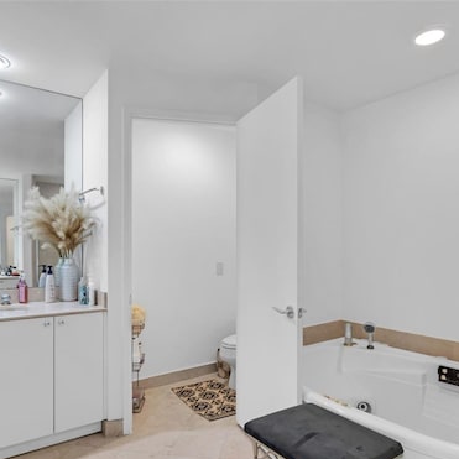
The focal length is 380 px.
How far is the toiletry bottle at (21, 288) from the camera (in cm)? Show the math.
Endpoints: (21, 273), (24, 304)
Actual size ≈ 21.2 cm
Size in pixels = √((24 - 21)² + (304 - 273)²) = 31 px
Depth = focal length × actual size / size in pixels = 380 × 21.2 / 31 = 259.9 cm
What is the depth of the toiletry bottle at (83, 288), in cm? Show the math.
Endpoints: (83, 276), (83, 304)
Actual size ≈ 19.3 cm
Size in pixels = 304 - 276 = 28 px
Depth = focal length × actual size / size in pixels = 380 × 19.3 / 28 = 261.9 cm
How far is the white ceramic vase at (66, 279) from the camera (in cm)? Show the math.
Endpoints: (66, 257), (66, 301)
Actual size ≈ 30.6 cm
Size in pixels = 301 - 257 = 44 px
Depth = focal length × actual size / size in pixels = 380 × 30.6 / 44 = 264.3 cm
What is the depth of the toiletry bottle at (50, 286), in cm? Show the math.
Endpoints: (50, 265), (50, 302)
Actual size ≈ 25.1 cm
Size in pixels = 302 - 265 = 37 px
Depth = focal length × actual size / size in pixels = 380 × 25.1 / 37 = 257.8 cm
